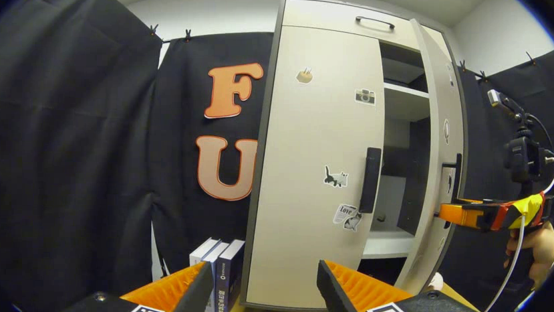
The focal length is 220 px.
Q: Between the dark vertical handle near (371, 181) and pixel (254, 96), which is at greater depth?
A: pixel (254, 96)
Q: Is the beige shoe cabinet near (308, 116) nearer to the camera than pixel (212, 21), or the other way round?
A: the beige shoe cabinet near (308, 116)
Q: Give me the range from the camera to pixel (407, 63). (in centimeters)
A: 53.0cm
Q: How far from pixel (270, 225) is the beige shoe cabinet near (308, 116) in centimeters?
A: 26.8cm
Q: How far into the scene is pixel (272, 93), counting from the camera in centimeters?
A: 44.2cm
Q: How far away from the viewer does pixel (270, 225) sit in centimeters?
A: 42.5cm
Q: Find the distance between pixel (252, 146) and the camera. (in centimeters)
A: 91.8cm
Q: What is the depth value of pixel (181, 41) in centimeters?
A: 100.5cm
